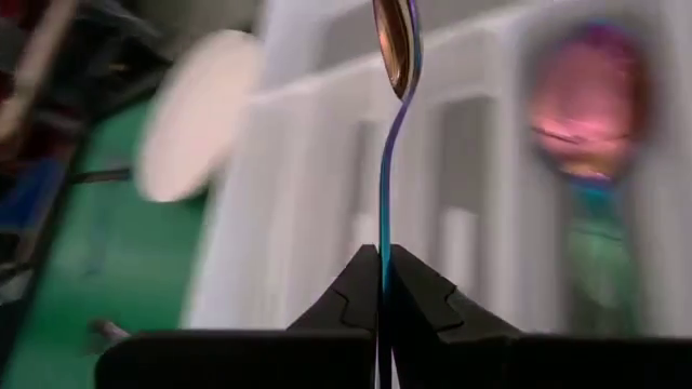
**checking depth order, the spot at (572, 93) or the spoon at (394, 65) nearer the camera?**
the spoon at (394, 65)

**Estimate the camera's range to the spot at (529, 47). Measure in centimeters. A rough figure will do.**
16 centimeters

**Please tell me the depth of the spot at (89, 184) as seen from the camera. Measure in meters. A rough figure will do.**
0.60 meters

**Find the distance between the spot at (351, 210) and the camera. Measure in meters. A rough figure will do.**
0.23 meters

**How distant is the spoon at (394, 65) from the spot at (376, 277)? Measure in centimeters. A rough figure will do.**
7 centimeters

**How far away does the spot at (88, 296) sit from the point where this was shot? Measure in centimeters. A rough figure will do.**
45 centimeters

